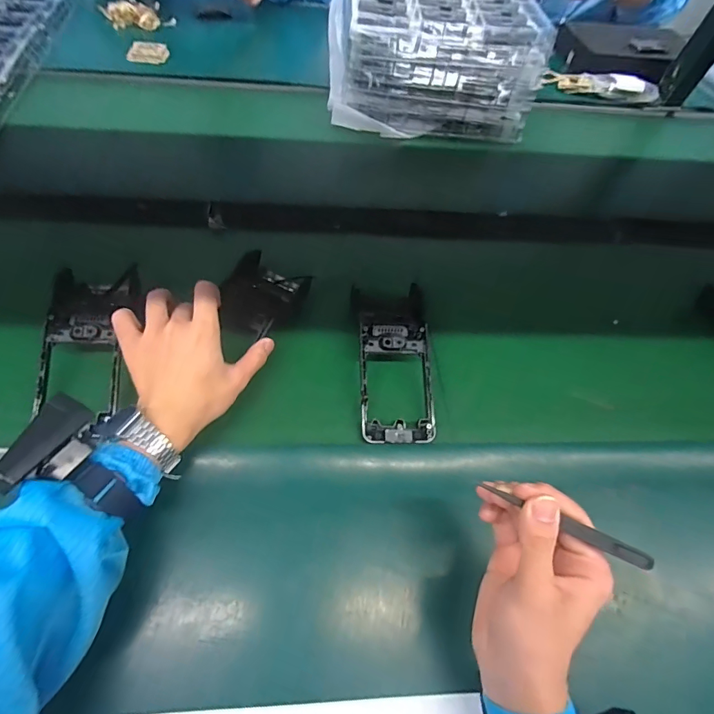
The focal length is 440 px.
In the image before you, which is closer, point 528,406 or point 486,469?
point 486,469

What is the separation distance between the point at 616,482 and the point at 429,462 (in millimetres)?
172

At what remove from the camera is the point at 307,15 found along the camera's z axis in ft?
3.21

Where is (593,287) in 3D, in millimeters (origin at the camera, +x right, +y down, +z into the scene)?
(293, -86, 586)

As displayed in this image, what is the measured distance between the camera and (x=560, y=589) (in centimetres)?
28.3

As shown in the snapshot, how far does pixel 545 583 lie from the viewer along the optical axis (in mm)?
276

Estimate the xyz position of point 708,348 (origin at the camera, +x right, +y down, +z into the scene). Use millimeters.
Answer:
(401, -8, 548)

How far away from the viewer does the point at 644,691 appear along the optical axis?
0.36m

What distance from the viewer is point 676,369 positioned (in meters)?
0.53

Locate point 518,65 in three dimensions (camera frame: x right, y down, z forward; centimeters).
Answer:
(23.5, -43.3, 68.6)

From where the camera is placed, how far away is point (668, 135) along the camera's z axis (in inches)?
37.15

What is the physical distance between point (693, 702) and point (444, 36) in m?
0.79

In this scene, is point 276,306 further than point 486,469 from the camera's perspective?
Yes

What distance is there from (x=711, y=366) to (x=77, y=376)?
27.32 inches

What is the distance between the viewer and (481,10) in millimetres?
701

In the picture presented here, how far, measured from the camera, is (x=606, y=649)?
370 millimetres

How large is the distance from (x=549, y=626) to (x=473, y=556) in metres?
0.11

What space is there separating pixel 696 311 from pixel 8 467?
71.3cm

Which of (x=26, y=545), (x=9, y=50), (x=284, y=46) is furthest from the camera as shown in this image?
(x=284, y=46)

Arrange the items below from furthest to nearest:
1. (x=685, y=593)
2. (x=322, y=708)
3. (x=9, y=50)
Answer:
(x=9, y=50) > (x=685, y=593) > (x=322, y=708)

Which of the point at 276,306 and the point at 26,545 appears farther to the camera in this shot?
the point at 276,306

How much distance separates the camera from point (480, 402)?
1.516ft

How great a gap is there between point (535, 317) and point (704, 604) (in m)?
0.31
